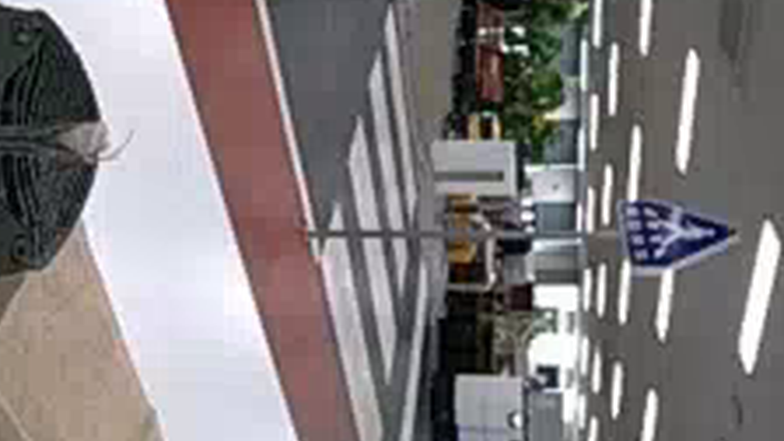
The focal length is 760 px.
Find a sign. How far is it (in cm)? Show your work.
Pixel: (673, 239)
Endpoints: (624, 238), (736, 238)
Span in the image = 736 − 624 = 112 px
True span ≈ 46.9 cm
Distance from the camera = focal length × true span ÷ span in the image = 760 × 46.9 ÷ 112 = 318.2 cm
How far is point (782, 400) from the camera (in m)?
4.88
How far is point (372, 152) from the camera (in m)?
5.75
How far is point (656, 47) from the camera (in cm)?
883.1
